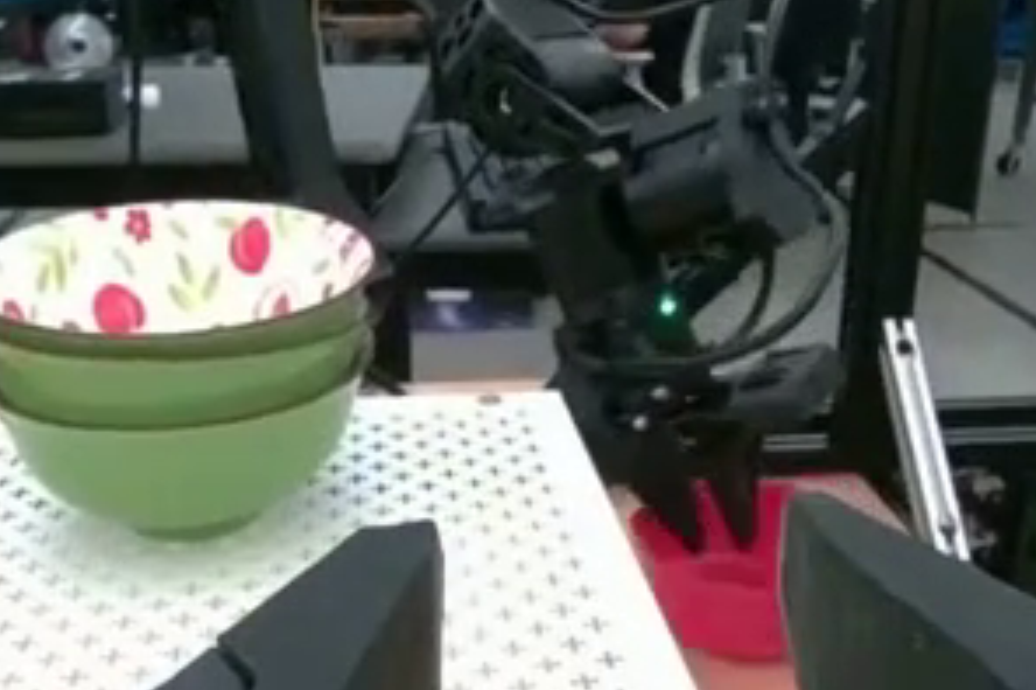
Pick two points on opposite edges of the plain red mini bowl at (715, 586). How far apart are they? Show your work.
Actual size ~ 7.4 cm
Edges: (714, 502), (714, 653)
Size in the image = 653 - 502 = 151 px
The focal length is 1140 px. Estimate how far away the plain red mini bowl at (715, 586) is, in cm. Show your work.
Distance = focal length * actual size / size in the image = 1140 * 7.4 / 151 = 55.9 cm
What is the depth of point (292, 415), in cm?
32.1
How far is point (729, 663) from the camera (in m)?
0.545
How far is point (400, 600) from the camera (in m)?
0.083
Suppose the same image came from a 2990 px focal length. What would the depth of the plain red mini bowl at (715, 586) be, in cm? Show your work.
Distance = focal length * actual size / size in the image = 2990 * 7.4 / 151 = 146.5 cm
